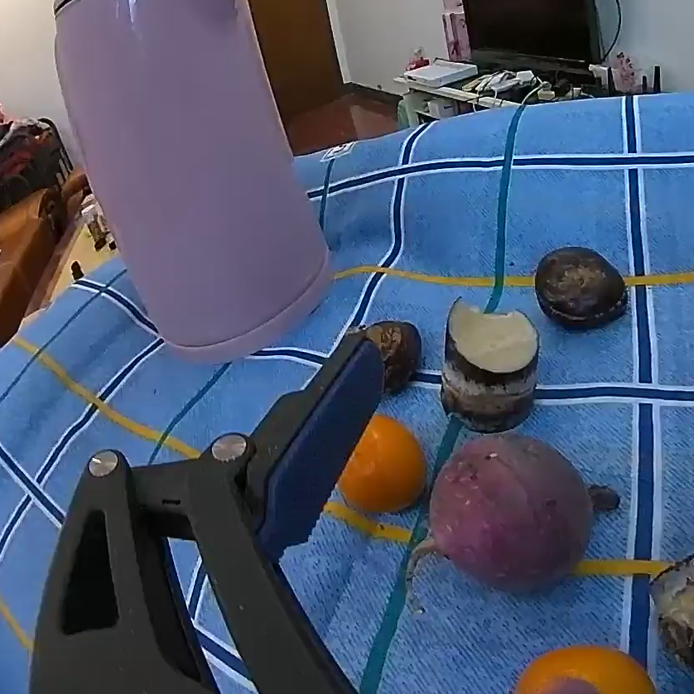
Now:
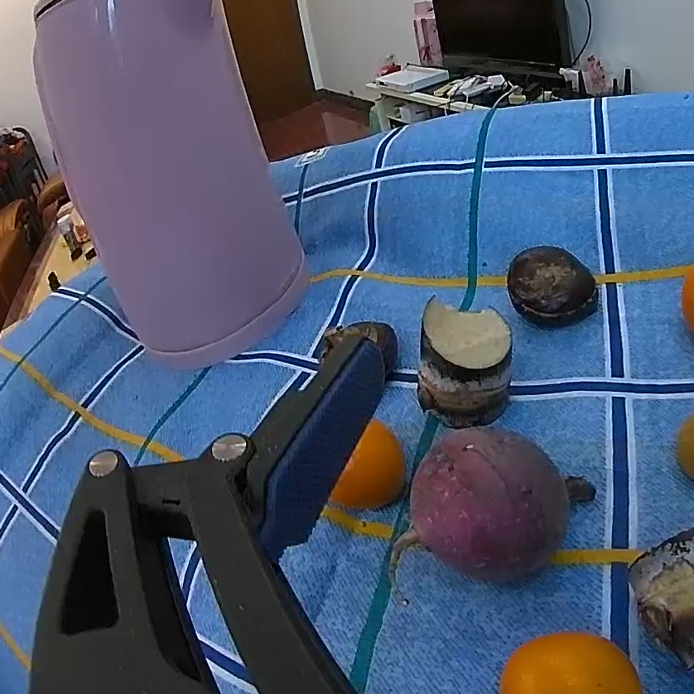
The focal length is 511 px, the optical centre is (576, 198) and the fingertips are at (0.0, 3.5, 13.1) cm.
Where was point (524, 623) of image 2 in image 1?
[542, 633]
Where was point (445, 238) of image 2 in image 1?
[472, 237]
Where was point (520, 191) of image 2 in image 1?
[549, 190]
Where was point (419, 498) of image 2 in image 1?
[439, 505]
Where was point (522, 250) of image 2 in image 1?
[551, 251]
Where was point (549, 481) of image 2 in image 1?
[573, 492]
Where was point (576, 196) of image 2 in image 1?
[606, 196]
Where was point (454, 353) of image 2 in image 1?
[478, 356]
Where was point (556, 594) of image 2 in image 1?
[576, 605]
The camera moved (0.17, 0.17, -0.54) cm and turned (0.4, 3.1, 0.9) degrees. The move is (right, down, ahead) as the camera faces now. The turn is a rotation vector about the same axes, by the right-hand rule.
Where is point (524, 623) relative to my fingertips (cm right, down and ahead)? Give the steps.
Match in image 1: (542, 633)
Lens distortion: too large to triangulate
Depth by eye ≈ 11.9 cm
Right of the camera ≈ -1.6 cm
Down from the camera ≈ 13.4 cm
From the fingertips = (right, down, depth) − fingertips = (-1.6, 13.4, 11.9) − (0.0, 3.5, 13.1) = (-1.6, 9.9, -1.2) cm
Between the fingers? no
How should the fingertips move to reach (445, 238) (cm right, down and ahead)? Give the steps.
Match in image 1: (472, 237)
Lens distortion: small
Without the rotation = (472, 237) rotated by (-0.4, -3.1, -0.9) degrees = (443, 243)
Disparity in y = 243 − 238 = 5 px, too small to triangulate
Depth by eye ≈ 33.4 cm
Right of the camera ≈ -8.7 cm
Down from the camera ≈ 2.7 cm
From the fingertips = (right, down, depth) − fingertips = (-8.7, 2.7, 33.4) − (0.0, 3.5, 13.1) = (-8.7, -0.8, 20.3) cm
Between the fingers? no
